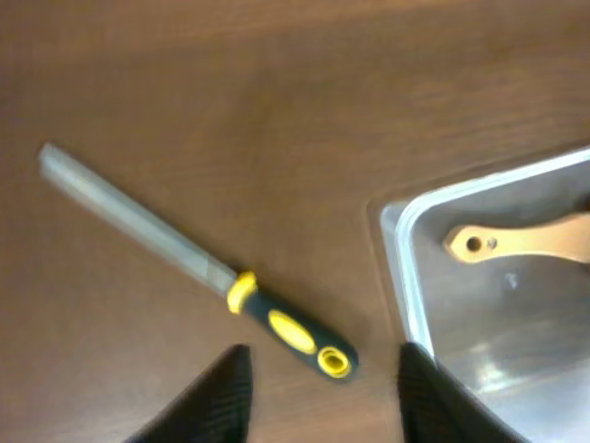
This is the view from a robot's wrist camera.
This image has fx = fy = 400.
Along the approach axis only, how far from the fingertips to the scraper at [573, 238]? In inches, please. Approx. 6.9 in.
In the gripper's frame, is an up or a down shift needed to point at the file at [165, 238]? Move down.
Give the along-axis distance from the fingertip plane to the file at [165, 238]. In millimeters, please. About 172 mm, forward only.
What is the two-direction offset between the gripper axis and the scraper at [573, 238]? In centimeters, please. Go 17.2 cm right and 6.0 cm down.
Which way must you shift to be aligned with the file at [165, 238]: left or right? Pretty sure it's left.
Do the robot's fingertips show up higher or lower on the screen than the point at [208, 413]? The robot's fingertips are higher in the photo.
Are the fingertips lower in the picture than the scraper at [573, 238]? Yes.
